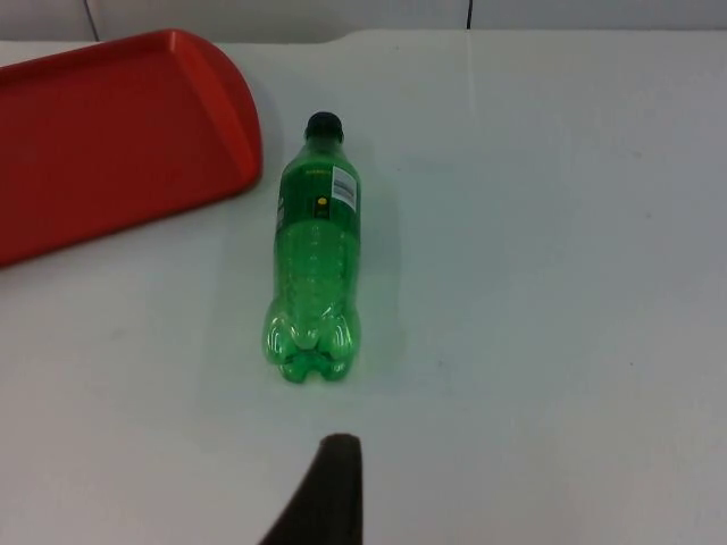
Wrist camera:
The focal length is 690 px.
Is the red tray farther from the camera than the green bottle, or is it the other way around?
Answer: The red tray is deeper.
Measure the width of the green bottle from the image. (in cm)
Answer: About 5.8 cm, judging by the image.
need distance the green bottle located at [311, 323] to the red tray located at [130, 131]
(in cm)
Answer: My estimate is 30.9 cm.
